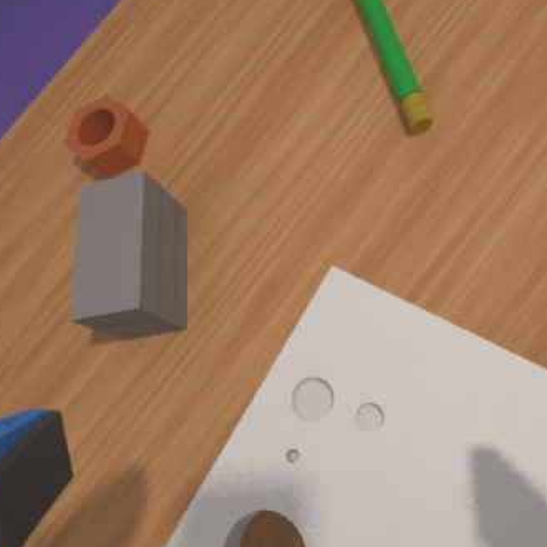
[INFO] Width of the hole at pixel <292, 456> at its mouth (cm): 0.5
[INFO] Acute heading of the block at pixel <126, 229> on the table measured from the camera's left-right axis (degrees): 86
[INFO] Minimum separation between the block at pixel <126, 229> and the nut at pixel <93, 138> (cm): 2.9
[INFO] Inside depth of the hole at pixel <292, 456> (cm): 0.6
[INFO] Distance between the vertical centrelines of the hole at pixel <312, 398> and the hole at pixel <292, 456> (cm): 2.0
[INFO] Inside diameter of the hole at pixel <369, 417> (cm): 1.0
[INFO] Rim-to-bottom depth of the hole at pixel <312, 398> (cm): 0.5
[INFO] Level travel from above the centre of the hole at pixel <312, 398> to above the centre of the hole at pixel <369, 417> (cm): 2.1
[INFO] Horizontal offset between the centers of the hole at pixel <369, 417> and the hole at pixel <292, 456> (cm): 2.9
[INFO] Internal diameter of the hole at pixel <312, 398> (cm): 1.5
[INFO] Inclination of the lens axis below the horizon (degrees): 61
